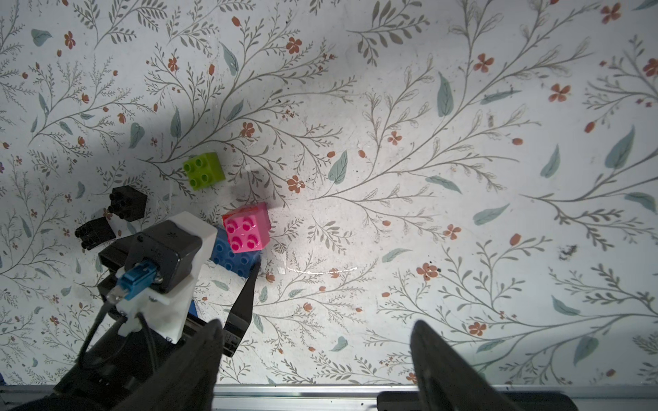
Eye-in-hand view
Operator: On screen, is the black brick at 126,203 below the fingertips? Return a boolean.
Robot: false
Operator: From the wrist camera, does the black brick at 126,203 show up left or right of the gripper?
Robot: left
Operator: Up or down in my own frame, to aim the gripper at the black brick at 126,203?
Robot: down
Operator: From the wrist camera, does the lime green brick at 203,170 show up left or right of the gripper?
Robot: left
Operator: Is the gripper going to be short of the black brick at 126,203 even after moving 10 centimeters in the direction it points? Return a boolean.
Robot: true
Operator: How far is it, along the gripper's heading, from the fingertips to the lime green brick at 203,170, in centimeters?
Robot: 17.6
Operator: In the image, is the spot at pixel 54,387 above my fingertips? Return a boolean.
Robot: false
